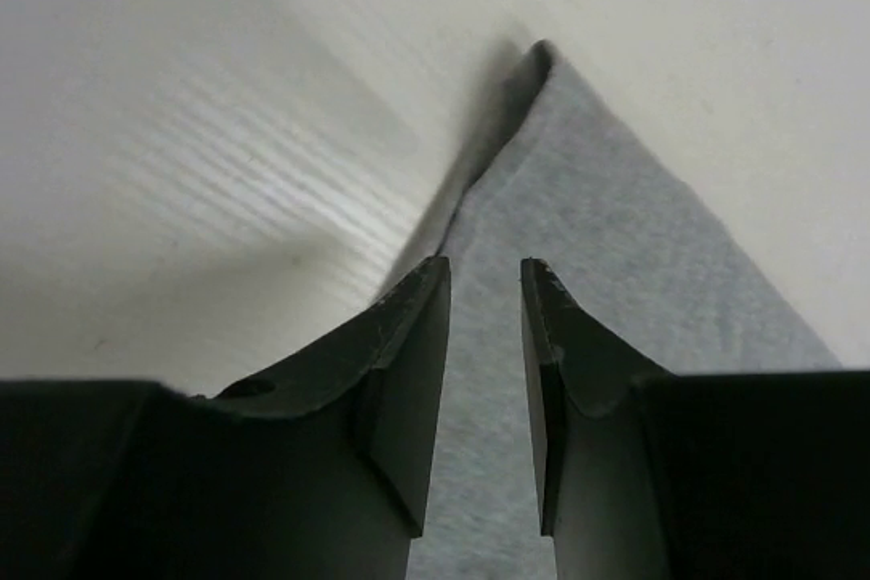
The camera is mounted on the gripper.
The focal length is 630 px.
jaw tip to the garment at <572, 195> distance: 9 centimetres
